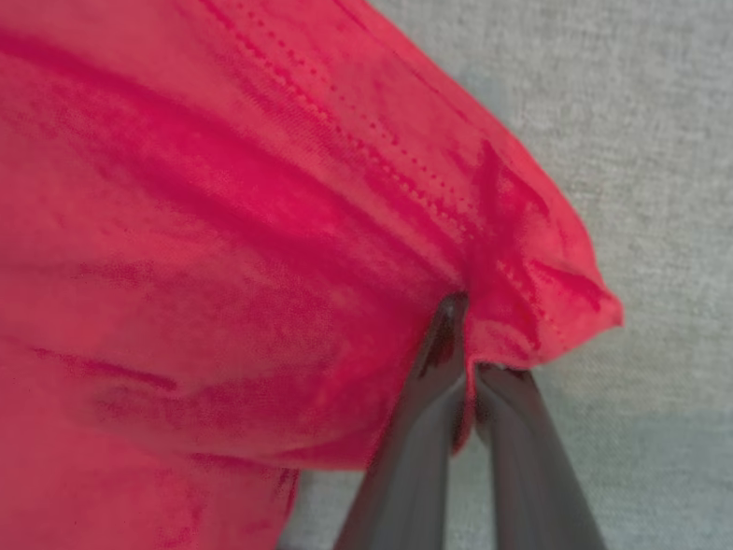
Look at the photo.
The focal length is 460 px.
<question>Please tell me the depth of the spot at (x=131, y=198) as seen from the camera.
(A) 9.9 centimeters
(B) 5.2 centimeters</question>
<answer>A</answer>
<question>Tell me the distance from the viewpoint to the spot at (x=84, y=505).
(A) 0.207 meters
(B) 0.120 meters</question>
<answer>B</answer>
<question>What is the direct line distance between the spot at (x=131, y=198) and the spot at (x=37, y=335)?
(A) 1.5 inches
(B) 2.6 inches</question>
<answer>A</answer>
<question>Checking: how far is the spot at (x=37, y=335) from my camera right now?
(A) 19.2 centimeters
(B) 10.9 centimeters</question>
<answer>B</answer>
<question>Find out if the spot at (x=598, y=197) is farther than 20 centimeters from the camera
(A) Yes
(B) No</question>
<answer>B</answer>
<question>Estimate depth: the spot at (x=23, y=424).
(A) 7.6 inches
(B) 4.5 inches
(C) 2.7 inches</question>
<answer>B</answer>
